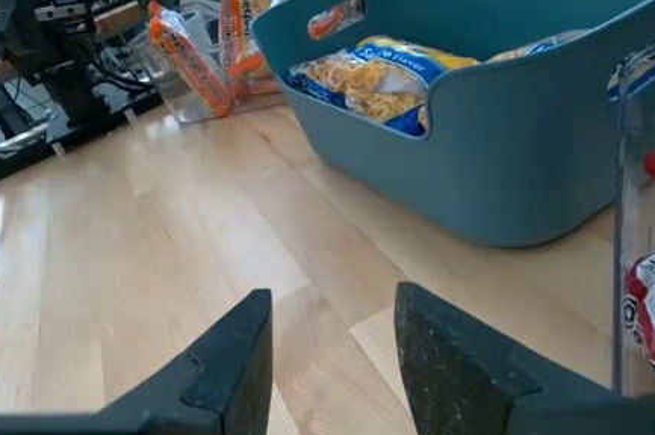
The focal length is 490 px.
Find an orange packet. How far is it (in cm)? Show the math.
Location: (194, 64)
Opposite edges: (150, 11), (231, 105)
Size in the image = √((231 - 150)² + (105 - 11)²) = 124 px
True size ≈ 13.7 cm
Distance = focal length × true size / size in the image = 490 × 13.7 / 124 = 54.1 cm
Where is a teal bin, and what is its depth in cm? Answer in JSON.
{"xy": [505, 171], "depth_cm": 25.2}
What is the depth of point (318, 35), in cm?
42.8
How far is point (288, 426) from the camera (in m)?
0.230
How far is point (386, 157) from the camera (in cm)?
31.0
